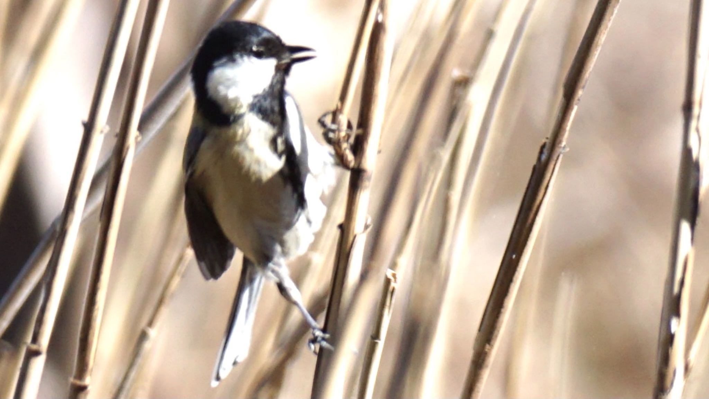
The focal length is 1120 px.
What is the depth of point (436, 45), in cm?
30.8
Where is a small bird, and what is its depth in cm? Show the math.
Location: (251, 173)
Endpoints: (245, 23), (245, 355)
Apparent size = 355 - 23 = 332 px
Actual size ≈ 10.3 cm
Depth = focal length * actual size / apparent size = 1120 * 10.3 / 332 = 34.7 cm
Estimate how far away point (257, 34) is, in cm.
33.7
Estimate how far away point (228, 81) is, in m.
0.34
